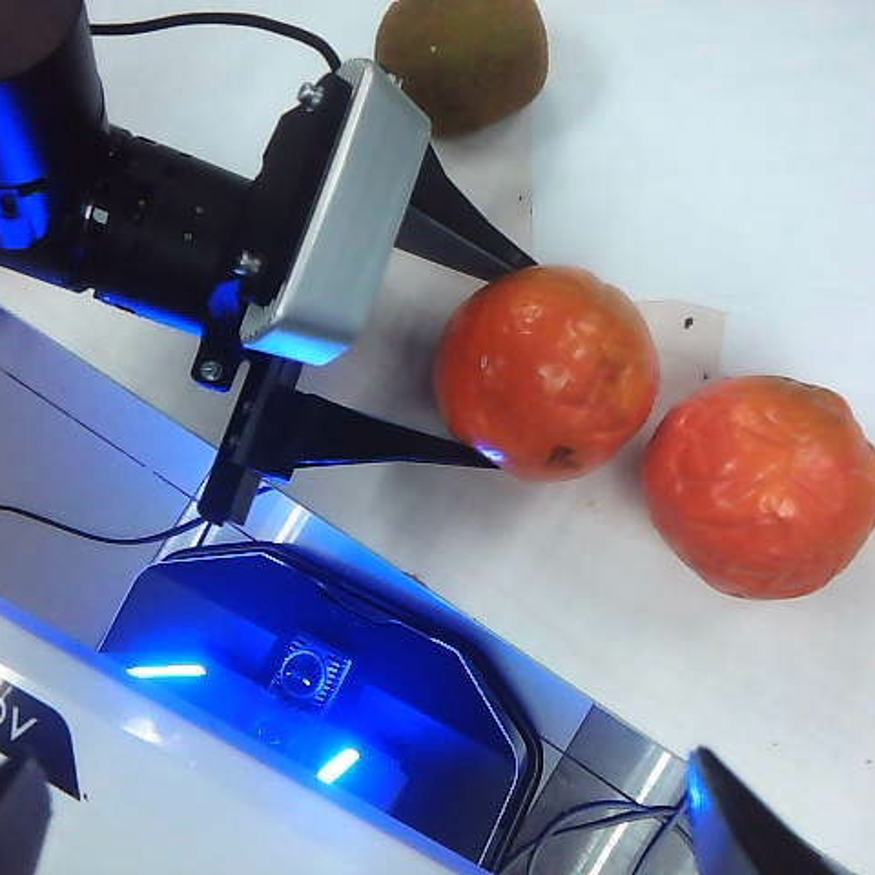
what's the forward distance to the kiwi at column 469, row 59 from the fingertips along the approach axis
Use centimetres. 29.8
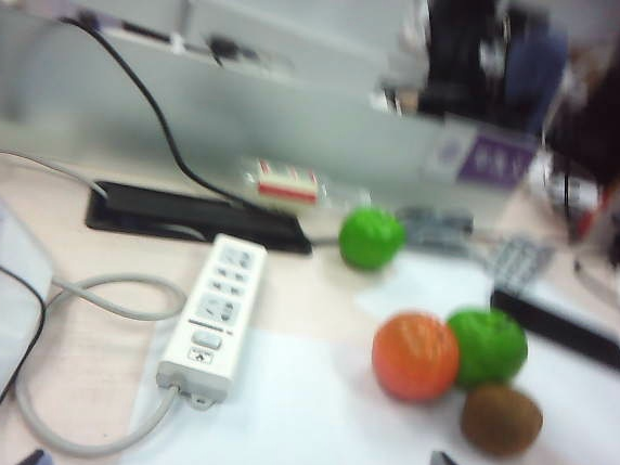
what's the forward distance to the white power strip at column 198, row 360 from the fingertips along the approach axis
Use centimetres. 21.8
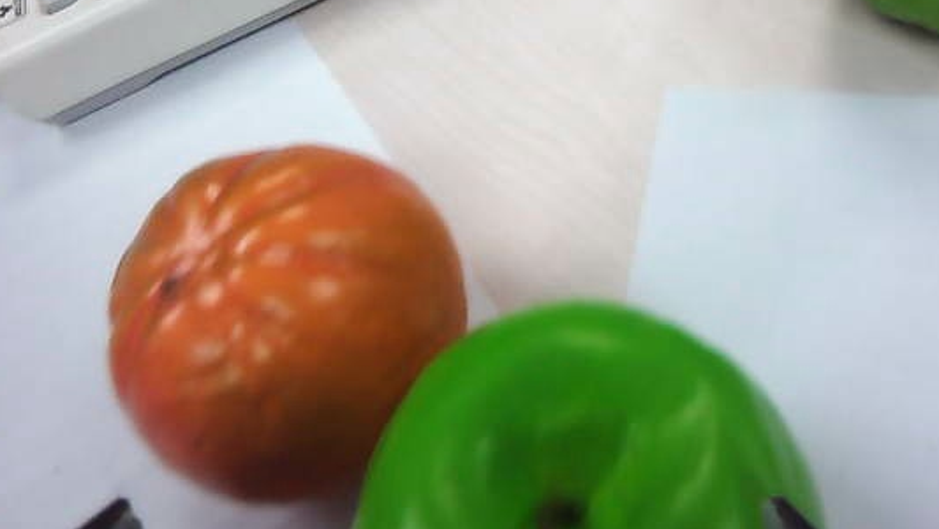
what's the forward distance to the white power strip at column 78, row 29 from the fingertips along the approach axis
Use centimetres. 20.1
